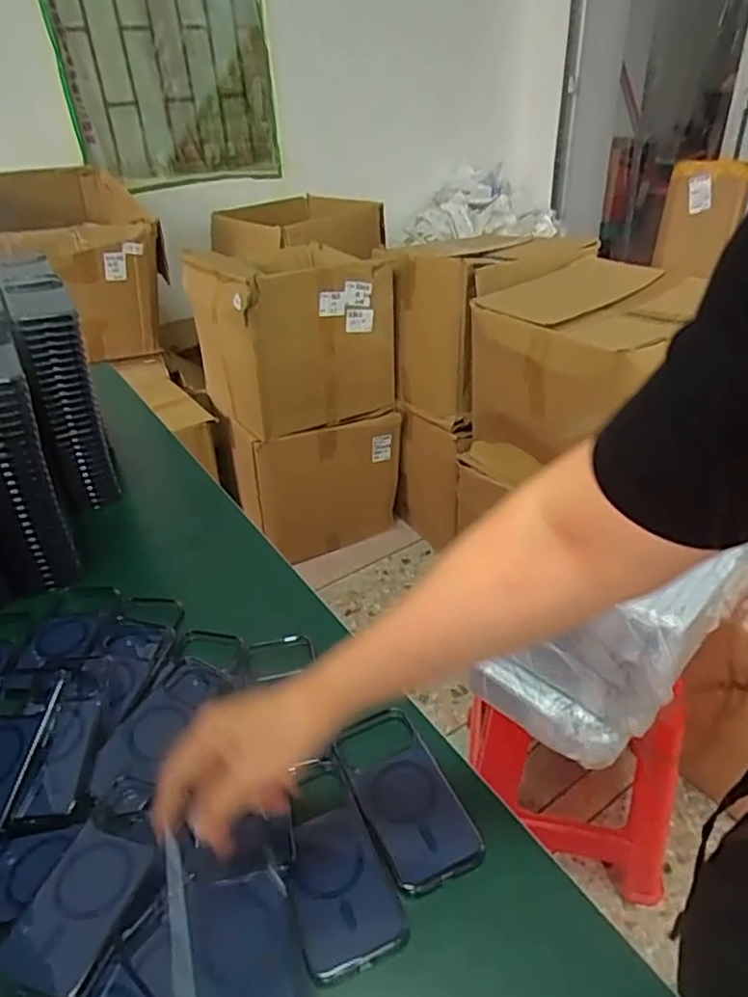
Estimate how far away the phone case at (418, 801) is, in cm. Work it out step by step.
Edges: (366, 717), (448, 879)
Real size ~ 14.8 cm
Size in the image = sqrt((448 - 366)**2 + (879 - 717)**2) = 182 px
Focal length ~ 640 px
Depth = focal length * real size / size in the image = 640 * 14.8 / 182 = 52.0 cm
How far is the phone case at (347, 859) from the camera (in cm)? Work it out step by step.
Edges: (305, 774), (368, 965)
Real size ~ 15.2 cm
Size in the image = sqrt((368 - 305)**2 + (965 - 774)**2) = 201 px
Depth = focal length * real size / size in the image = 640 * 15.2 / 201 = 48.4 cm
